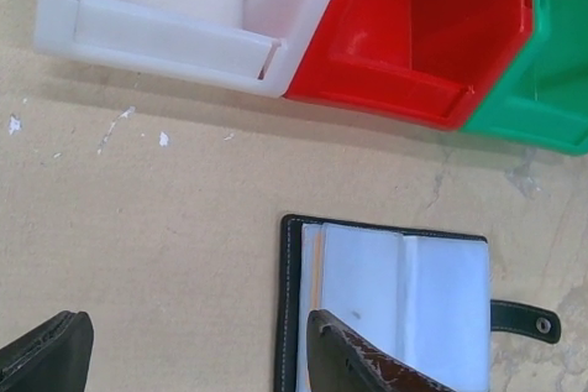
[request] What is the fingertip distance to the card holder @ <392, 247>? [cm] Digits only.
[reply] 19.8
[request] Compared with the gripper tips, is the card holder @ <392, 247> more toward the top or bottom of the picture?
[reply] top
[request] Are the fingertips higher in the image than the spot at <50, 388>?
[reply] yes
